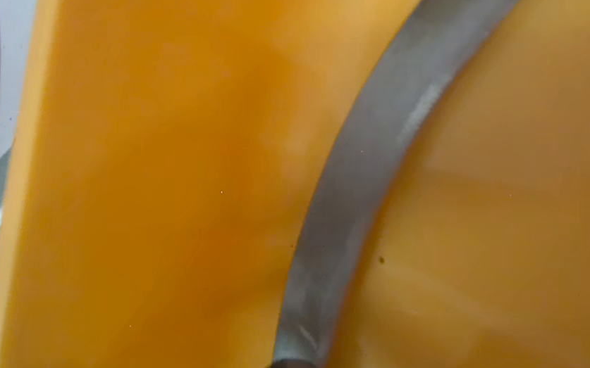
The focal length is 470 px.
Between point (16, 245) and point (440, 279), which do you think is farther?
point (440, 279)

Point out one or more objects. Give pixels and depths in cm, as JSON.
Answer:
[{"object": "wooden-handled sickle", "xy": [380, 108], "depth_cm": 10.0}]

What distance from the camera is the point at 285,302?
0.112m

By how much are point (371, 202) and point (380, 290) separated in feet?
0.077

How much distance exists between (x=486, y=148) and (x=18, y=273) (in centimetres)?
9.3

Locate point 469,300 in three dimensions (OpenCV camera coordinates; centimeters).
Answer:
(3.7, 2.3, 10.6)

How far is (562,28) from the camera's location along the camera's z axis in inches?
3.61

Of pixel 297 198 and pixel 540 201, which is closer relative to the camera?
pixel 540 201

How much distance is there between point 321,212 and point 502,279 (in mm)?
40

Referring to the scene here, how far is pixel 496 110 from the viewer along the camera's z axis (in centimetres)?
10.0

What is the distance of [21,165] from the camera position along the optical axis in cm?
7.8

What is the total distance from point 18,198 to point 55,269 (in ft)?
0.048

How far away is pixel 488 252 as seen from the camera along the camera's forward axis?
104 millimetres

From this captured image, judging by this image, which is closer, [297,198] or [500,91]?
[500,91]

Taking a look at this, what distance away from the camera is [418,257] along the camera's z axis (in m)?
0.111

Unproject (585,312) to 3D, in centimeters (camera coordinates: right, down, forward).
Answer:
(5.5, 2.2, 9.5)

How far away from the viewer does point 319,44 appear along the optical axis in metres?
0.111

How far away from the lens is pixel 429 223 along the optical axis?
11.0 cm
